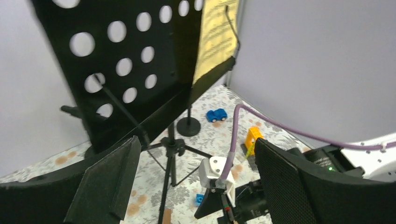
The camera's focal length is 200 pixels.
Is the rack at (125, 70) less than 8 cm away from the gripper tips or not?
No

